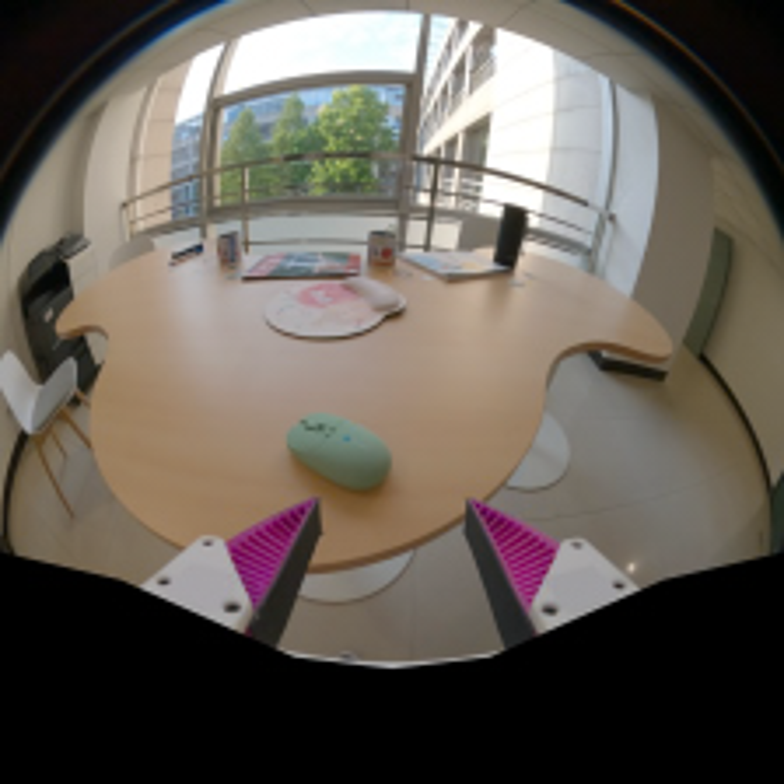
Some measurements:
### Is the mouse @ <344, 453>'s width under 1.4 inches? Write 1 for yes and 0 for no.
0

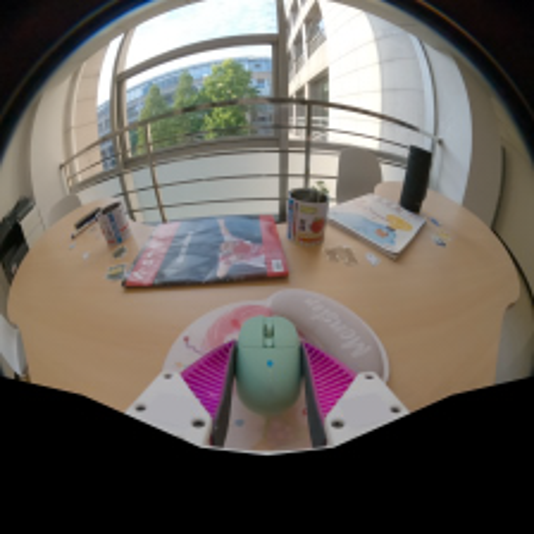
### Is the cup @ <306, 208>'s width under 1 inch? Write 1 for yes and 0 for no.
0

